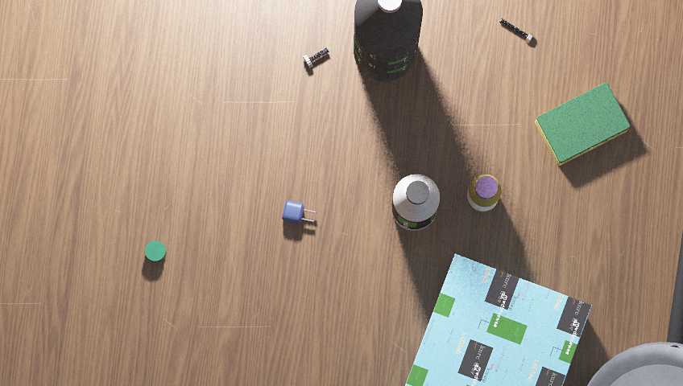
### Need depth of the sponge at [582, 124] from the camera. Give it in cm.
Estimated at 316 cm.

### If I'm looking through this camera, how far away is the cylinder at [155, 252]? Give it in cm.
About 314 cm from the camera.

### What is the direct line distance between the bolt at [516, 30] and the cylinder at [155, 252]? Give it in cm.
Somewhere around 58 cm.

### Give me the depth of the bolt at [516, 30]. Give it in cm.
The depth is 320 cm.

### Measure the sponge at [582, 124] to the bottle at [415, 202], straight line. Give it in cm.
Estimated: 29 cm.

